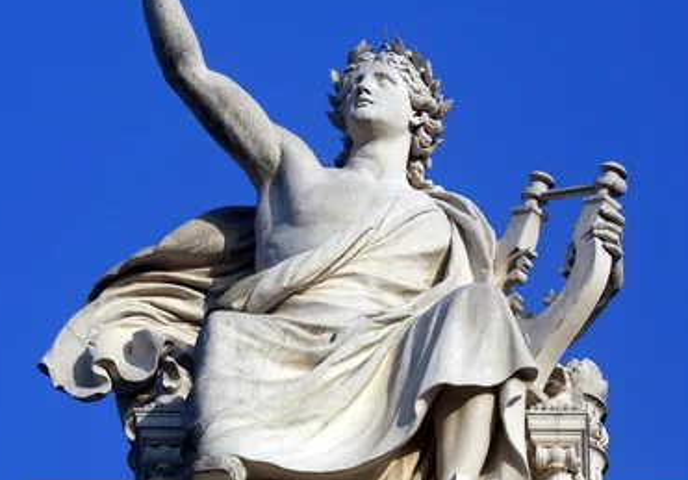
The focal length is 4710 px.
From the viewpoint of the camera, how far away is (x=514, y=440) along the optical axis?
1283 inches

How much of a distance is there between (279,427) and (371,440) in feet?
2.11

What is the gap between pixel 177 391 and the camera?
110ft

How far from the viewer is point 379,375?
32917 mm

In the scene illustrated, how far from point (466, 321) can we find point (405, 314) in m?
0.63

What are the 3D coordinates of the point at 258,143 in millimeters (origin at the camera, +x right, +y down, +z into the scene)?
(-627, -709, 34649)

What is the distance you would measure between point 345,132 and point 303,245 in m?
1.56

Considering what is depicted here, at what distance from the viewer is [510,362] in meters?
32.7

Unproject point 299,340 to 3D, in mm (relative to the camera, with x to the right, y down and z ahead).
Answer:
(-312, 702, 33068)

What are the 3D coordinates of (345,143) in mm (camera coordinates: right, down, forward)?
(14, -722, 35277)

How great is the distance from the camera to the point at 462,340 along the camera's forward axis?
32.8 meters

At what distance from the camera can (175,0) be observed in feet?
114

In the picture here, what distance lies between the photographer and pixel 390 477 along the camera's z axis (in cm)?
3245

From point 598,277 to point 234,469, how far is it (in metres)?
3.78

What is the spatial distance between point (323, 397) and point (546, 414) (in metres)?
1.70

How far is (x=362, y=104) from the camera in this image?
35025 millimetres

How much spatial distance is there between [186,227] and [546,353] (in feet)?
9.40

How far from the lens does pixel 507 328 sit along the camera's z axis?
1292 inches
